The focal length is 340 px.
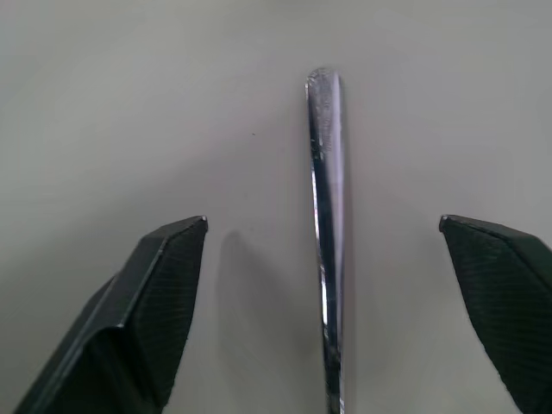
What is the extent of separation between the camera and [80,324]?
0.057 meters

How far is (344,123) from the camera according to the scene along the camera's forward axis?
118 millimetres

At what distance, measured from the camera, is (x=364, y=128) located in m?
0.117

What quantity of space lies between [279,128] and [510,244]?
7.8cm

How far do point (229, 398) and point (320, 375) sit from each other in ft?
0.088

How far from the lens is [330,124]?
0.118 meters

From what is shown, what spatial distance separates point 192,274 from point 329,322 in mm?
44

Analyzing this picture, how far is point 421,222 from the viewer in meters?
0.105

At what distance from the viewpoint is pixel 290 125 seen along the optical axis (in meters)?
0.121

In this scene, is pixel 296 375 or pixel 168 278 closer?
pixel 168 278

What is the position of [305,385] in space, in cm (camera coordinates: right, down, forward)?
(1.0, 5.1, 9.7)

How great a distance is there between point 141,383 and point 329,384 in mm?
55

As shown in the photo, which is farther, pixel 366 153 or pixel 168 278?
pixel 366 153

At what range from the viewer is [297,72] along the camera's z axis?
12.7 centimetres

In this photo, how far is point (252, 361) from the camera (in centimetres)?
10.0

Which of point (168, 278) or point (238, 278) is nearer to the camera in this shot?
point (168, 278)

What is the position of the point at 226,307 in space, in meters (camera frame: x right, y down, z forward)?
(-0.014, 0.031, 0.105)

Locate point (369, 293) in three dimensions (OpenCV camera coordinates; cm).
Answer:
(2.9, 2.6, 10.1)

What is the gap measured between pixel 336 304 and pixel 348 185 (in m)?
0.038

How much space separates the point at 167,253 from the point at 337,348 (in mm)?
58

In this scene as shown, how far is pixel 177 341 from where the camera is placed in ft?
0.245
